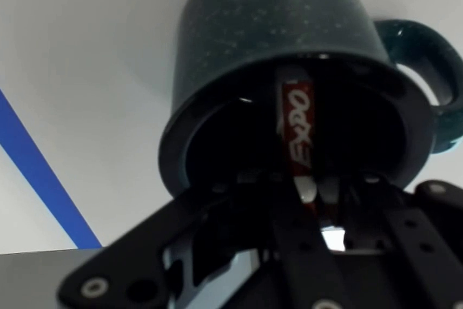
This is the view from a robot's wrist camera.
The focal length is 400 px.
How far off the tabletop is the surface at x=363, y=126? 0.067 metres
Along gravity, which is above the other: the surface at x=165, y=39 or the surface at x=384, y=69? the surface at x=384, y=69
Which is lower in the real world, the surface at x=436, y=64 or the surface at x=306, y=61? the surface at x=436, y=64
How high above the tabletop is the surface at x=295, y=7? 0.062 metres
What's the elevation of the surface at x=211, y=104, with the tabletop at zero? 0.091 metres
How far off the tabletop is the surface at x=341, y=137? 0.065 metres
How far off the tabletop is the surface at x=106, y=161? 0.000 metres
